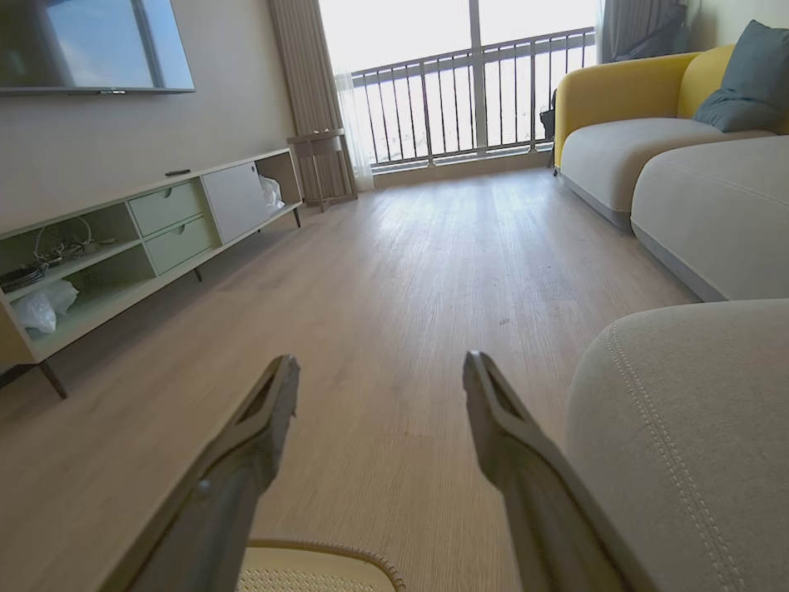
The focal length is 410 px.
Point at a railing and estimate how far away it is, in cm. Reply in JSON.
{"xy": [446, 105], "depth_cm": 332.5}
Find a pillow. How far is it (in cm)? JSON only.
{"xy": [753, 101], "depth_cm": 130.8}
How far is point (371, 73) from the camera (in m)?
3.328
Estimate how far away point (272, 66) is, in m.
3.092
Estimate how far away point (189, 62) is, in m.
2.238
